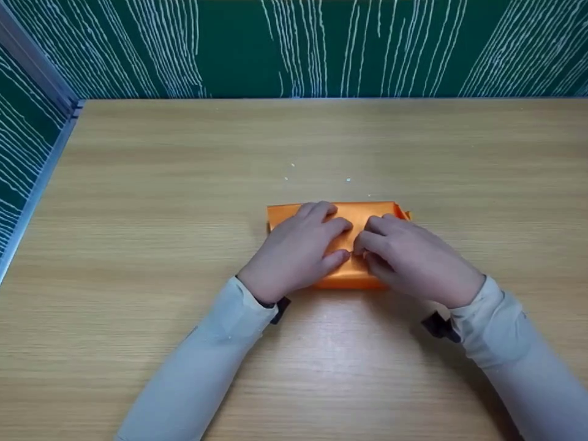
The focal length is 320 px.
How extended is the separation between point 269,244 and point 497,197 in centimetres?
42.1

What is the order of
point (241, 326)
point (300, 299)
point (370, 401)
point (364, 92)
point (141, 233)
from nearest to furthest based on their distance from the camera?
point (241, 326) → point (370, 401) → point (300, 299) → point (141, 233) → point (364, 92)

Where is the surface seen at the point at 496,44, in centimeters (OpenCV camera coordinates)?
(38.0, -33.0, 60.5)

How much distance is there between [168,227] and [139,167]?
0.155m

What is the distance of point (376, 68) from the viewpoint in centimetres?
71.2

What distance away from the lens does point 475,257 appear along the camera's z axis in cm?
51.4

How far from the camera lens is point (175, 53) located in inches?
25.51

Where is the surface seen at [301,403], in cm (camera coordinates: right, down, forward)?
(1.0, 24.2, 42.6)

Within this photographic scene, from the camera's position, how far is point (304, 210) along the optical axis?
431 millimetres

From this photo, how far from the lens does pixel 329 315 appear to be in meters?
0.480

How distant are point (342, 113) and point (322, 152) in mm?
113

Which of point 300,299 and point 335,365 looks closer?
point 335,365

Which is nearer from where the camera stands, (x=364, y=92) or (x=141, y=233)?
(x=141, y=233)

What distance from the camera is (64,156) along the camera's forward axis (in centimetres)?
64.8

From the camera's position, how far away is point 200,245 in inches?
21.28

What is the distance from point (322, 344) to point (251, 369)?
0.343 feet

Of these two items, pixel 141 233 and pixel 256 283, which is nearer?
pixel 256 283

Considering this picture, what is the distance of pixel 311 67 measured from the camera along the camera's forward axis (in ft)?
2.177

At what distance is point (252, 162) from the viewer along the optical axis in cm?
62.0

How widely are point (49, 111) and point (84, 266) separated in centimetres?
42.1

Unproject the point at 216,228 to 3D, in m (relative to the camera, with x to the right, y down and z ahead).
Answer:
(-0.134, 0.013, 0.556)

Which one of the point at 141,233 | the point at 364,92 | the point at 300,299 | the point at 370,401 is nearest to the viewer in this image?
the point at 370,401

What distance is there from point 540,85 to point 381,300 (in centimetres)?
59.7
